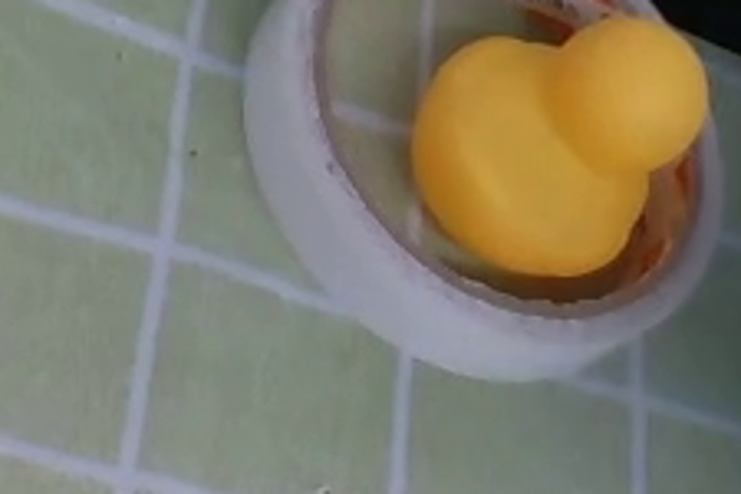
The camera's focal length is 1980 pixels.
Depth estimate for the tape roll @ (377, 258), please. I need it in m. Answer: 0.337 m
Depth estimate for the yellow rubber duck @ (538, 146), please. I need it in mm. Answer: 354 mm
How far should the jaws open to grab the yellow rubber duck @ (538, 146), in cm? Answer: 4.3 cm
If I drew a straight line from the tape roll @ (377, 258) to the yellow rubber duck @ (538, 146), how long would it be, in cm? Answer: 3.8 cm
